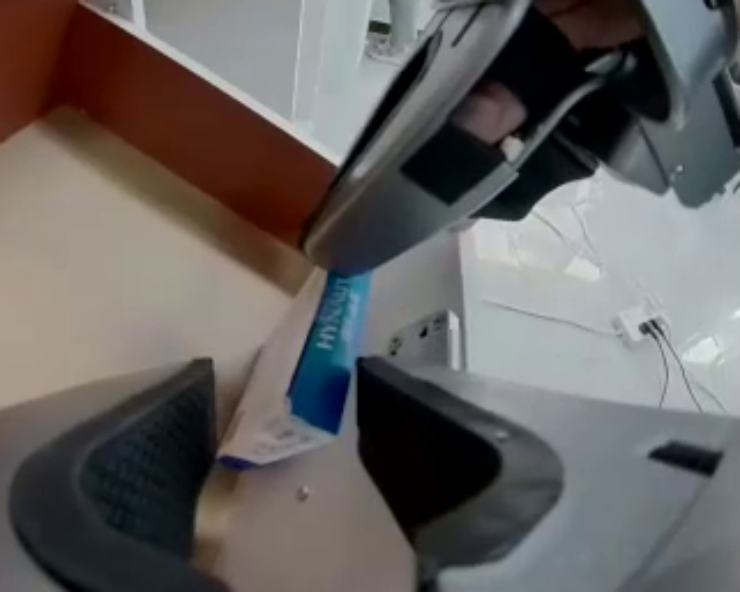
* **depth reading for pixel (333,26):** 46.5 inches
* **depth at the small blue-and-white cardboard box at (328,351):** 4.4 inches
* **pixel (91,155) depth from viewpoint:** 7.7 inches
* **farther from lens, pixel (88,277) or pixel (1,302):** pixel (88,277)
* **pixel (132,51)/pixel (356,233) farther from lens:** pixel (132,51)
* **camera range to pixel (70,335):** 6.2 inches
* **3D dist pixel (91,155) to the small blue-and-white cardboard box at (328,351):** 9.7 inches
